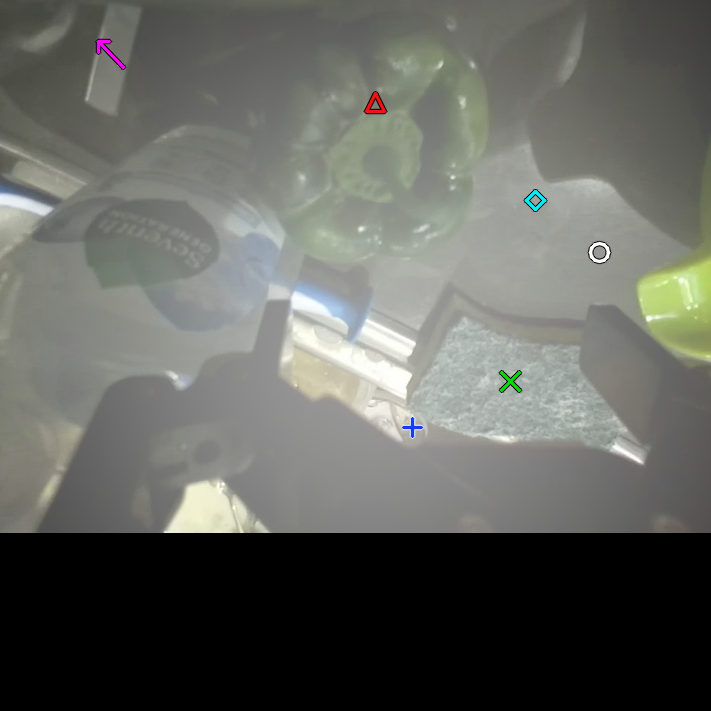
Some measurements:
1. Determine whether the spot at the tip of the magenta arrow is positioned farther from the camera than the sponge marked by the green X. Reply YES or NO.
NO.
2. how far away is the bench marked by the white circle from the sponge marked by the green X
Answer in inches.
3.1 inches.
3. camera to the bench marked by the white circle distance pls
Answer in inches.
10.3 inches.
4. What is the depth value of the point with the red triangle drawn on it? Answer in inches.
6.4 inches.
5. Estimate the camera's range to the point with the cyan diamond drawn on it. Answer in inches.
10.0 inches.
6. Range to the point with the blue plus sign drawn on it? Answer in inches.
20.3 inches.
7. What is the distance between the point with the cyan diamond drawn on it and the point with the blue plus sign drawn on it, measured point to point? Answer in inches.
12.7 inches.
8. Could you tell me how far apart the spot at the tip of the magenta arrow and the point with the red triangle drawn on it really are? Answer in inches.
6.1 inches.
